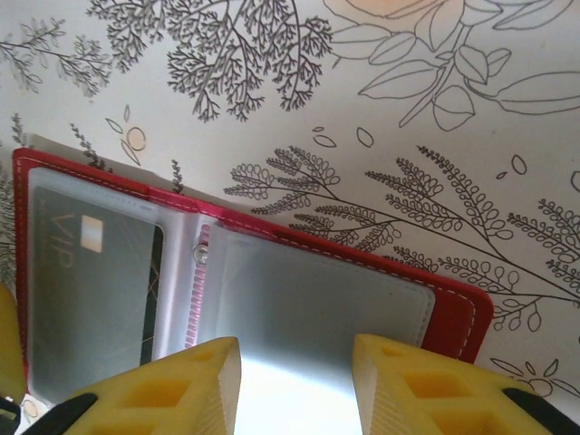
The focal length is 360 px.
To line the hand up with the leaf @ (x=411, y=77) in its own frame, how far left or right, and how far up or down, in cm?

2.7 cm to the right, 6.7 cm up

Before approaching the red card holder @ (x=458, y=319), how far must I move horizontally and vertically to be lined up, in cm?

4.0 cm to the right, 1.1 cm up

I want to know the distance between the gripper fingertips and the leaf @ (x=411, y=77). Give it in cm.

around 7.4 cm

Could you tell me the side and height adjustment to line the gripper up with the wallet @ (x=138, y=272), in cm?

4.9 cm to the left, 0.9 cm up

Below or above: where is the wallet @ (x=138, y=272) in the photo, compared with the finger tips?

above

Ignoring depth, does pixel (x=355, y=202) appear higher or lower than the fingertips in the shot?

higher

